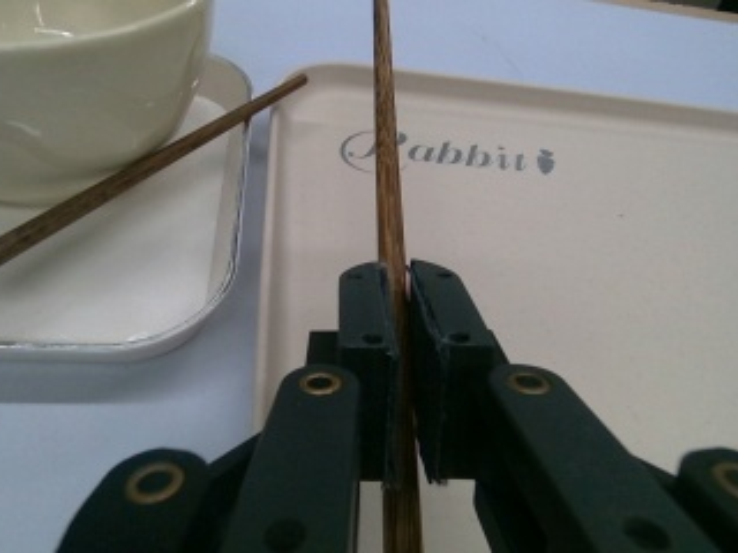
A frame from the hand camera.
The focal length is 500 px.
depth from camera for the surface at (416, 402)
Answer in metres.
Looks like 0.091 metres.

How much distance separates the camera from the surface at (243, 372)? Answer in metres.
Maybe 0.136 metres.

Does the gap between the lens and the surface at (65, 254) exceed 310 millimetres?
no

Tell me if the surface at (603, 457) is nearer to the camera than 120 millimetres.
yes

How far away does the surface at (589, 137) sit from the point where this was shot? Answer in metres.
The camera is 0.254 metres from the surface at (589, 137).

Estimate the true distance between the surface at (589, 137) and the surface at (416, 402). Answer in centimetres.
Estimated: 21.3 centimetres.

